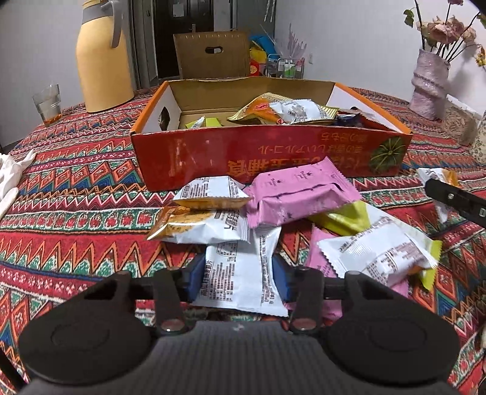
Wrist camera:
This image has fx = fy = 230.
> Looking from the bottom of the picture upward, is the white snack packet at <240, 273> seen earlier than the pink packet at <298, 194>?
Yes
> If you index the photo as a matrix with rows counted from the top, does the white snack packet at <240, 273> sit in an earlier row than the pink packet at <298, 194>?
No
